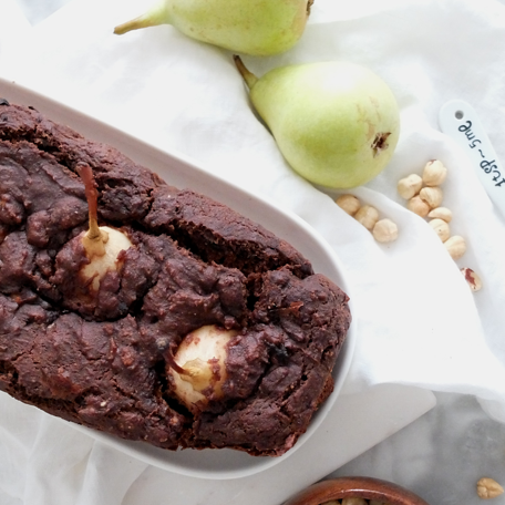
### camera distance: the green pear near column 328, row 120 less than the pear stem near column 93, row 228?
no

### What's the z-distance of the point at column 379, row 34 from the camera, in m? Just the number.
0.603

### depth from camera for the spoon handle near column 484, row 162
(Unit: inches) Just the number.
24.2

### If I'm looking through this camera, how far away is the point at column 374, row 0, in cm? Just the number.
59.9

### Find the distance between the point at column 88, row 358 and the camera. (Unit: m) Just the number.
0.489

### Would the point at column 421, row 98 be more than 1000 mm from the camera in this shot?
no

